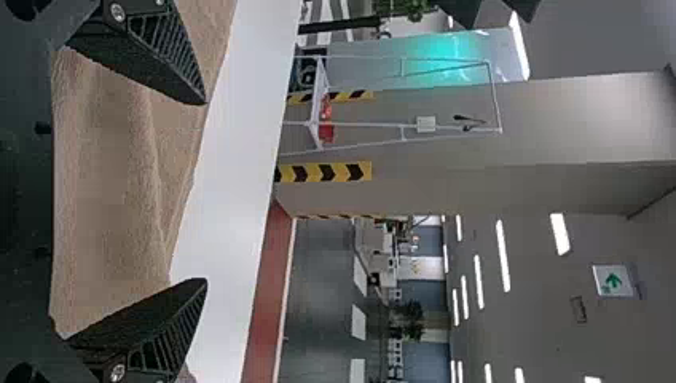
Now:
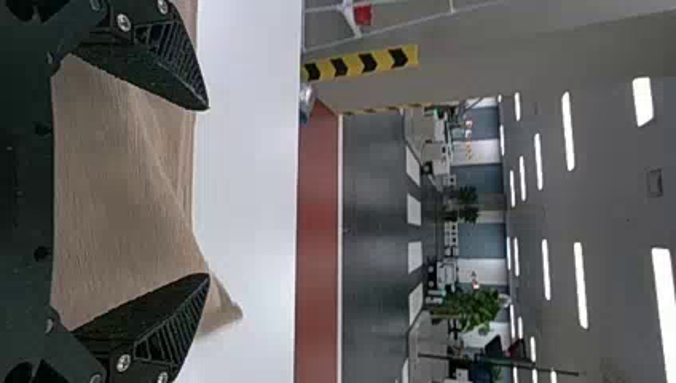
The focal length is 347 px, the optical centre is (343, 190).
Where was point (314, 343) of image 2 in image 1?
out of view
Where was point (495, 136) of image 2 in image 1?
[439, 254]
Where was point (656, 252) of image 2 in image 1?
[588, 380]
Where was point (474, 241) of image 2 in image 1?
[418, 362]
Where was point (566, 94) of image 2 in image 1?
[499, 221]
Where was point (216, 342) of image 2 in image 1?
out of view
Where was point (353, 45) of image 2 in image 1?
[314, 156]
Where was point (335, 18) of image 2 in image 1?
[302, 131]
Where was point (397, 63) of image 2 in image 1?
[353, 176]
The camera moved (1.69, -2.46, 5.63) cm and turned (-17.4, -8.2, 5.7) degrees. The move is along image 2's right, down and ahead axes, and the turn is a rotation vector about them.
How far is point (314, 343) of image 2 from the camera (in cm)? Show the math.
Same point in image 1: out of view, so can't triangulate
Depth by eye ≈ 253.0 cm
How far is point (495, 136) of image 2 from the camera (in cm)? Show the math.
Same point in image 1: (439, 254)
Lens distortion: small
Corrected for the turn = (439, 254) rotated by (17.4, 8.2, -5.7) degrees = (496, 135)
Parallax in x = 496 - 495 = 1 px, too small to triangulate
Depth by eye ≈ 1032.2 cm
